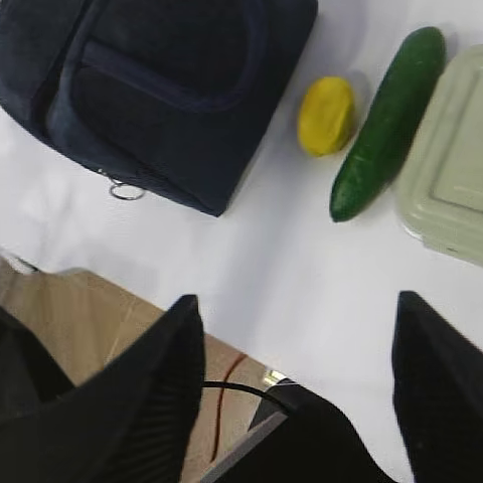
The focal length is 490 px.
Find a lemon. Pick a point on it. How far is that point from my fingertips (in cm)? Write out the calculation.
Where the fingertips would meet: pixel (294, 326), depth ≈ 12.1 cm
Lemon: pixel (324, 115), depth ≈ 39.9 cm
Ahead = object depth - fingertip depth = 39.9 - 12.1 = 27.8 cm
Right of the fingertips ≈ 2.2 cm
Down from the fingertips ≈ -11.3 cm
Total distance = sqrt(ahead^2 + right^2 + down^2) = sqrt(27.8^2 + 2.2^2 + (-11.3)^2) = 30.1 cm
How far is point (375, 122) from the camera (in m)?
0.375
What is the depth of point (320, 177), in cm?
43.0
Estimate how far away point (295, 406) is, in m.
0.398
